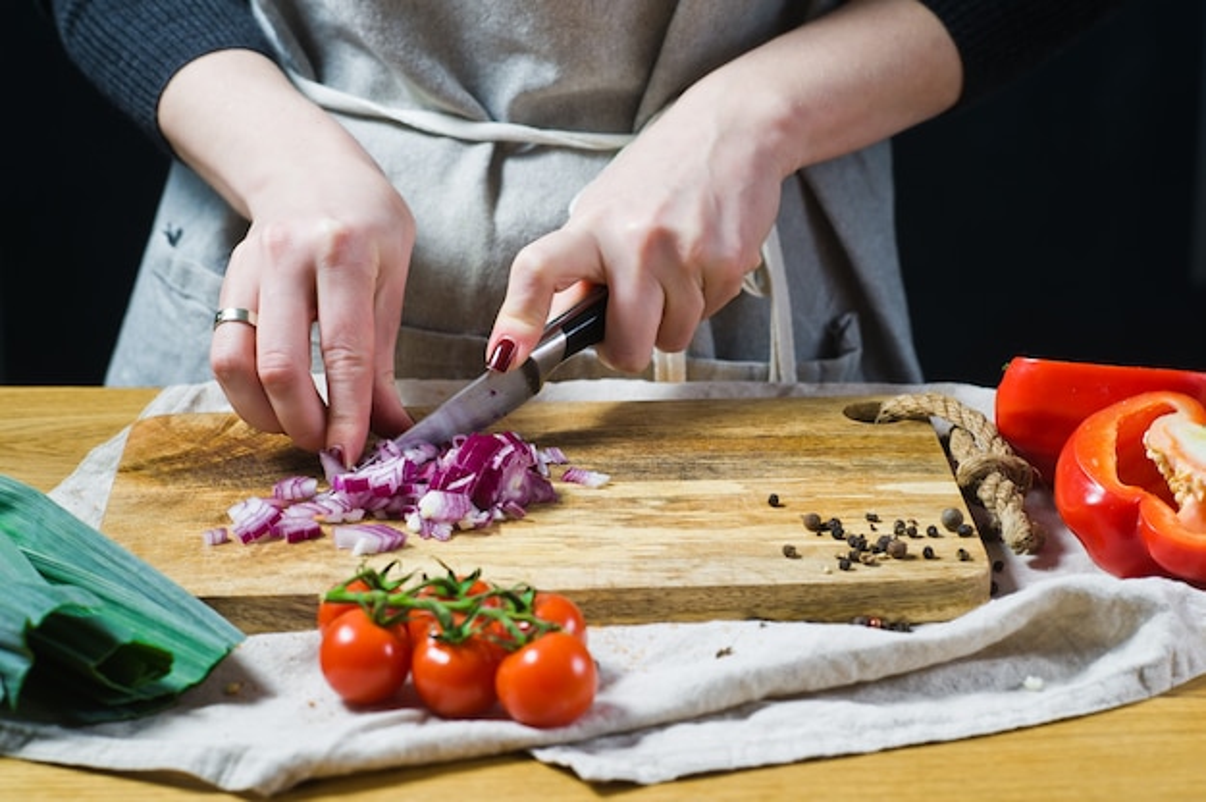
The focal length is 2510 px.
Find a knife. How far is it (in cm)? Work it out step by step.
Location: (517, 380)
Opposite edges: (401, 446), (605, 309)
Size in the image = sqrt((605 - 401)**2 + (446 - 309)**2) = 246 px
Actual size ~ 10.1 cm
Depth = focal length * actual size / size in the image = 2510 * 10.1 / 246 = 103.1 cm
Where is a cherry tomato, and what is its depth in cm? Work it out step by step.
Location: (548, 681)
Opposite edges: (501, 702), (592, 660)
Size in the image = sqrt((592 - 501)**2 + (702 - 660)**2) = 100 px
Actual size ~ 3.2 cm
Depth = focal length * actual size / size in the image = 2510 * 3.2 / 100 = 80.3 cm
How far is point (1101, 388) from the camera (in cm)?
100.4
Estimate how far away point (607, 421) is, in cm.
107.5
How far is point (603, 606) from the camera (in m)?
0.900
